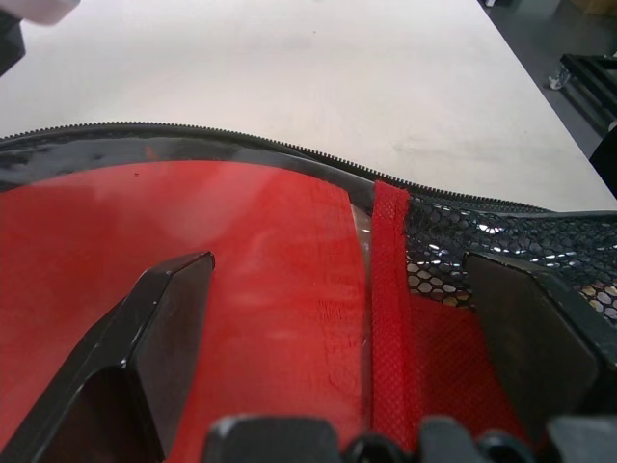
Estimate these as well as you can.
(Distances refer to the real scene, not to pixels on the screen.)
Between pixel <282, 68> and pixel <387, 236>, the distance is 144 millimetres.
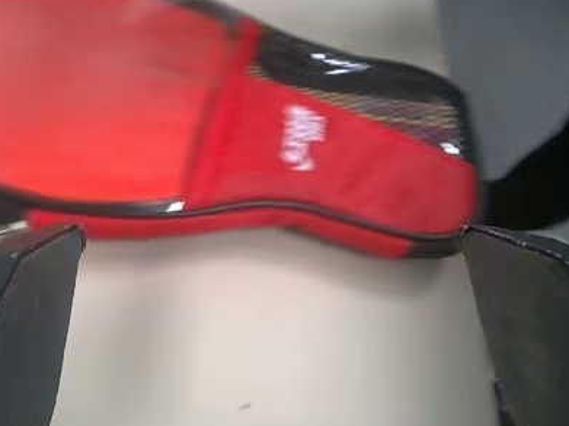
Between pixel <246, 130> and pixel <12, 271>, the distance is 171 millimetres.
